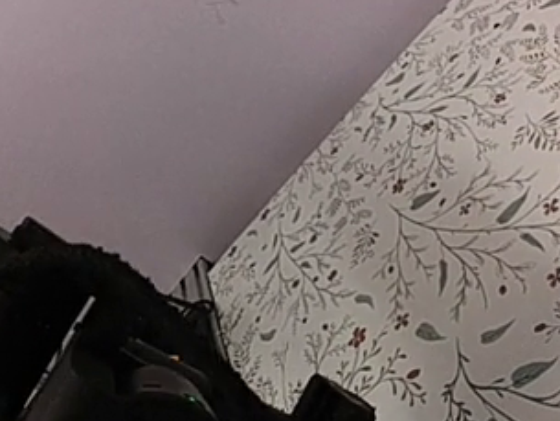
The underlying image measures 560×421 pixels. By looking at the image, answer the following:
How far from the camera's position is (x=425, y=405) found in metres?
0.390

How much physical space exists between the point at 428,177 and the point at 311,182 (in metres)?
0.215

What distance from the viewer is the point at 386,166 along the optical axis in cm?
62.8

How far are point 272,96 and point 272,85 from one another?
0.015m

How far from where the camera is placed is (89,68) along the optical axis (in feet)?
2.514

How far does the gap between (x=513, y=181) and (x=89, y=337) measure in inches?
13.67

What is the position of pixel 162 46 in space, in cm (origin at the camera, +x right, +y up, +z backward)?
(-15.2, 20.7, -77.5)

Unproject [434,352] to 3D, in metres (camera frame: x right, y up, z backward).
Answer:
(0.105, -0.098, -0.415)

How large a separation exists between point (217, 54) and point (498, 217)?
470mm

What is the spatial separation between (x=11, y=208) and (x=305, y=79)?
0.432 metres

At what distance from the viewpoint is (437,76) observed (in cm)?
66.2

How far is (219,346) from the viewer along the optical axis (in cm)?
67.4

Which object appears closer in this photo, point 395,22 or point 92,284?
point 92,284

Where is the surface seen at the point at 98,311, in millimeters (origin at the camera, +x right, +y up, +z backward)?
(-74, -41, -247)

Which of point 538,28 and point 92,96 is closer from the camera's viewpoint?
point 538,28

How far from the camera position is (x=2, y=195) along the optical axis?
2.595ft

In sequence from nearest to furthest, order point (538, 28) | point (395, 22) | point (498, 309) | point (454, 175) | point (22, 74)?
point (498, 309)
point (454, 175)
point (538, 28)
point (22, 74)
point (395, 22)

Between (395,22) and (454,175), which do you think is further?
(395,22)

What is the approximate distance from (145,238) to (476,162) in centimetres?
49.9

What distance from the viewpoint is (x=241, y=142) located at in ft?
2.738

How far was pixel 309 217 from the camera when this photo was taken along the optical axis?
0.694 metres

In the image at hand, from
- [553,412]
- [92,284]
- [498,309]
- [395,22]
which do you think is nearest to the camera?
[92,284]

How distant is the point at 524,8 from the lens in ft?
1.990
